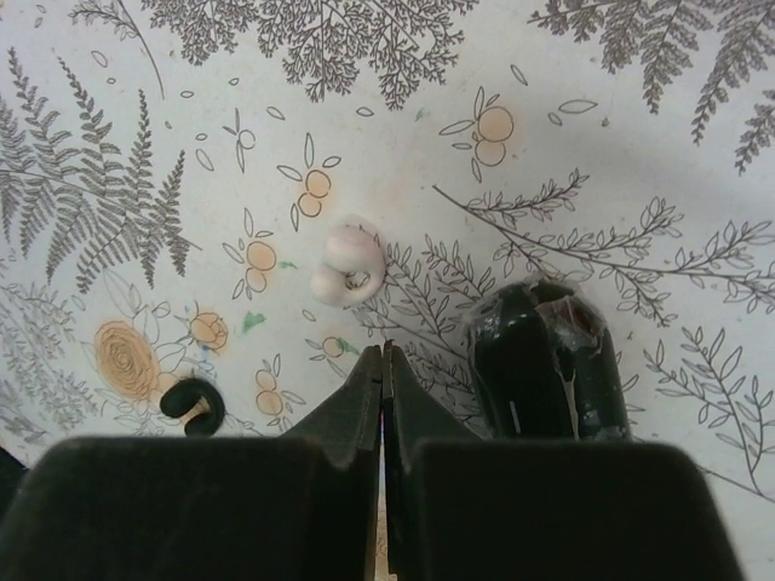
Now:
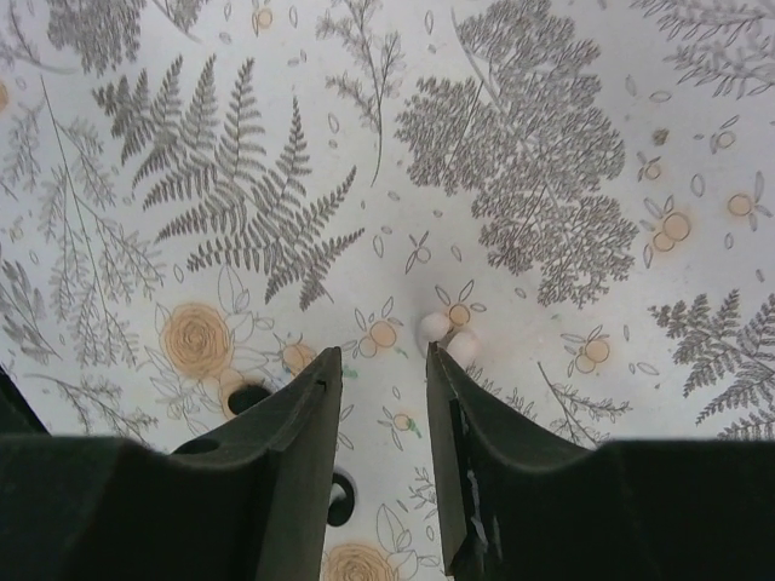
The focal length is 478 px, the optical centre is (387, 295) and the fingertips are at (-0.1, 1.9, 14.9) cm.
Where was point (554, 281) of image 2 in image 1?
[392, 70]
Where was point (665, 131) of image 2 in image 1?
out of view
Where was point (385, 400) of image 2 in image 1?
[304, 331]
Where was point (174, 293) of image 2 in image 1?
[86, 323]
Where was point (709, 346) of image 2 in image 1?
[648, 14]
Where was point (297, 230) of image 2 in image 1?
[134, 194]
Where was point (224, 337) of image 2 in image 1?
[141, 343]
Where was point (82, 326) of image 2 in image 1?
[47, 395]
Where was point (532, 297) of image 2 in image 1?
[379, 107]
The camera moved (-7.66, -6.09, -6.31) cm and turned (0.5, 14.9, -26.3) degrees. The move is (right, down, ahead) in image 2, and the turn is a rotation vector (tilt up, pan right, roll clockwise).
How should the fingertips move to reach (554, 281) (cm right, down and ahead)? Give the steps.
Same point in image 1: (392, 70)
Lens distortion: small
With the camera's turn undone = (392, 70) rotated by (-0.5, -14.9, 26.3) degrees = (370, 72)
Disparity in y = 72 - 281 = -209 px
Pixels from centre = 72 - 295 = -223 px
Depth = (focal length * move down - pixels from centre * move ahead) / disparity = (478 * (-6.09) - (-223) * (-6.31)) / (-209) = (-2911.02 - 1407.13) / (-209) = -4318.15 / (-209) = 20.7 cm
Right of the camera = (x - centre x) * depth / focal length = (554 - 387) * 20.7 / 478 = 7.2 cm
Down from the camera = (y - centre y) * depth / focal length = (281 - 295) * 20.7 / 478 = -0.6 cm
Offset = (right, down, depth) - fingertips = (7.2, -0.6, 20.7) - (-0.1, 1.9, 14.9) = (7.3, -2.5, 5.8) cm
If I closed now, would that point be between the fingertips? no
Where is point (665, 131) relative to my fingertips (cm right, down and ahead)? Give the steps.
Same point in image 1: out of view, so can't triangulate
Depth by eye: about 19.0 cm
Right of the camera: about 11.2 cm
Down from the camera: about -6.6 cm
Offset = (right, down, depth) - fingertips = (11.2, -6.6, 19.0) - (-0.1, 1.9, 14.9) = (11.3, -8.5, 4.1) cm
If I closed now, would that point be between the fingertips? no
